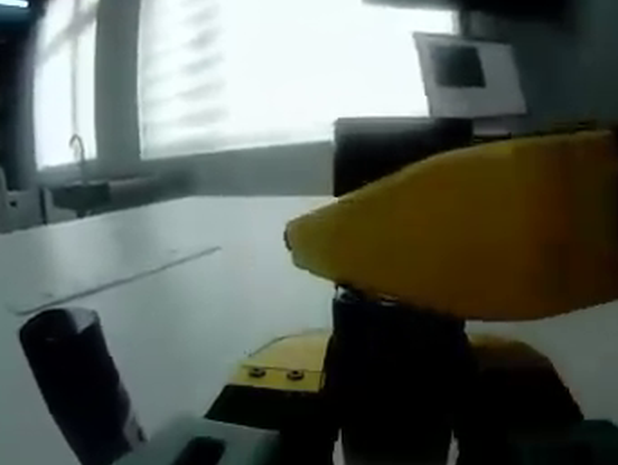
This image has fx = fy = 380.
The camera is separated from the point at (185, 46) by 1.73 m.
From the lens, the point at (98, 37) is about 2.24 m away.
The segment joining the point at (553, 47) and the point at (277, 299) has a length of 1.06 m.
A string stretched from the point at (302, 46) to the point at (98, 37) would measure 1.91 m.
Of the point at (476, 17) and the point at (277, 299), the one sitting further away is the point at (476, 17).
The segment joining the point at (185, 46) and the point at (476, 17) has a length of 1.43 m.
The z-distance from the camera to the point at (163, 114) is 1.92 m.
